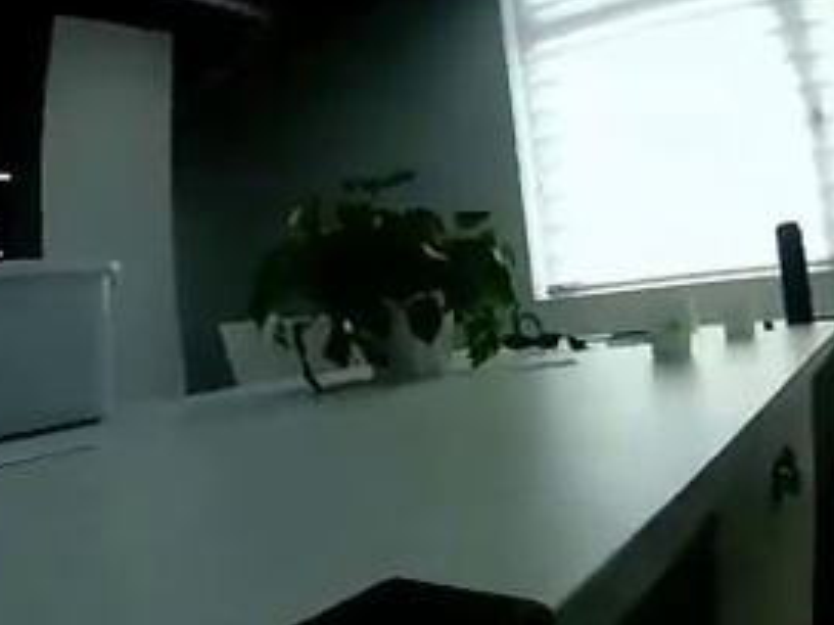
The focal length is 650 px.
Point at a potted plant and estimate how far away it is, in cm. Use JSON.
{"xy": [403, 280], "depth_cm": 92.7}
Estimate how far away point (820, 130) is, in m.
1.97
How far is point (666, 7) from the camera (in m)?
2.19
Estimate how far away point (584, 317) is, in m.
2.48
